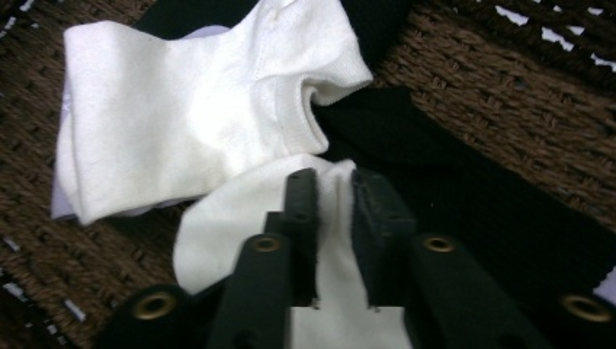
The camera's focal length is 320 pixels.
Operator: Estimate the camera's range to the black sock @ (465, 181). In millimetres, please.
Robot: ~122 millimetres
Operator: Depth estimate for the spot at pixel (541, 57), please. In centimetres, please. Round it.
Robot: ~15 centimetres
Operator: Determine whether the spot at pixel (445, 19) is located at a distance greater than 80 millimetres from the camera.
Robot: Yes
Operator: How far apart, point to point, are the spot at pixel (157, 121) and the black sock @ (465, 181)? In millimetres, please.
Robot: ~126 millimetres
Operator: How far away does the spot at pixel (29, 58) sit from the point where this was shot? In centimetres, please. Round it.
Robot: ~19 centimetres
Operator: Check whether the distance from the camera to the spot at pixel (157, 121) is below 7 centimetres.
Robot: No
